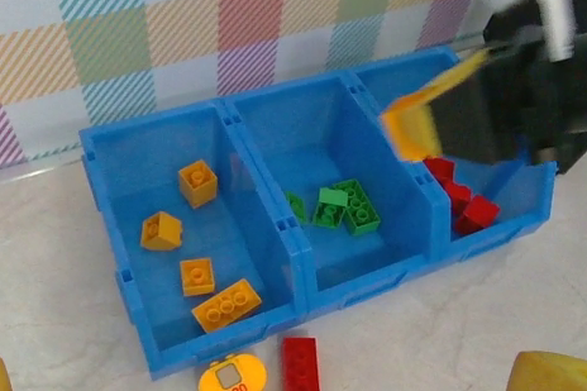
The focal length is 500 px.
Query: Across the image, toward the loose red brick at (299, 371), which way does the bright blue three-compartment plastic tray at (125, 272) need to go? Left or right?
Result: right
Query: For the bright blue three-compartment plastic tray at (125, 272) to reach the loose red brick at (299, 371), which vertical direction in the image does it need to move?
Result: down
Query: Does forward motion of 54 cm put the gripper's fingertips on the far side of the point level with the bright blue three-compartment plastic tray at (125, 272)?
Result: yes
